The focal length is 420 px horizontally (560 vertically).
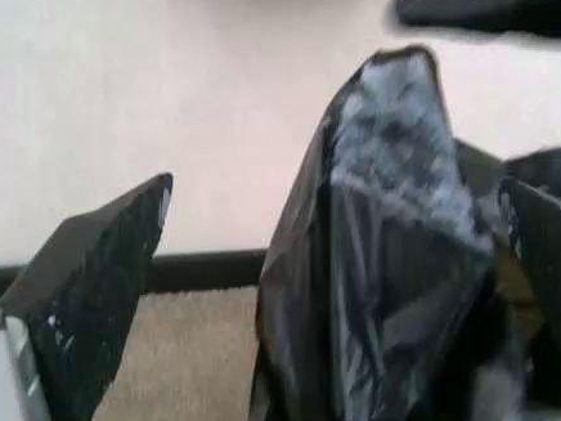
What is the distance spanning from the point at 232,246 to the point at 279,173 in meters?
0.113

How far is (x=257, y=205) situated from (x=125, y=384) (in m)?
0.244

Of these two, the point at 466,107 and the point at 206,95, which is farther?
the point at 466,107

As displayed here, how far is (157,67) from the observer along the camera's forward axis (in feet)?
1.589

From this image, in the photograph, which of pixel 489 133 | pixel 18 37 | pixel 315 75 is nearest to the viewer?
pixel 18 37

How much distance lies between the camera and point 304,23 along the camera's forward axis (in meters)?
0.512

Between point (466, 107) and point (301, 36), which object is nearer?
point (301, 36)

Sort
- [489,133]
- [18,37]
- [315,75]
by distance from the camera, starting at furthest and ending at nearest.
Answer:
[489,133]
[315,75]
[18,37]

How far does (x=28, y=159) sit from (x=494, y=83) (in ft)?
2.150

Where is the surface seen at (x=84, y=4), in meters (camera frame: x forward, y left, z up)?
(0.434, 0.203, 0.161)

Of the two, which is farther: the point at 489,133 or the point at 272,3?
the point at 489,133

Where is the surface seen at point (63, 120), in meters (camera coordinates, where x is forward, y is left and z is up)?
(0.479, 0.244, 0.077)

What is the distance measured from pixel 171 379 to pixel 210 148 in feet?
0.739

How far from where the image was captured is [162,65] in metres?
0.485

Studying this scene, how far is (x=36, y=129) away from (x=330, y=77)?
1.165ft

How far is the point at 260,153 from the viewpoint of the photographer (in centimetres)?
57.6

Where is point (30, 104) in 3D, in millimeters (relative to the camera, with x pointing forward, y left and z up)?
(462, 272, 87)

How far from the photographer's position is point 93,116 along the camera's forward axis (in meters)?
0.488

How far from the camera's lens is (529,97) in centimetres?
67.4

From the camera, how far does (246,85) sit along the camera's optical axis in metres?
0.526

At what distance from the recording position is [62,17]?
0.433 m

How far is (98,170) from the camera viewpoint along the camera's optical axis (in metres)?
0.518

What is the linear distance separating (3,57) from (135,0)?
140 millimetres
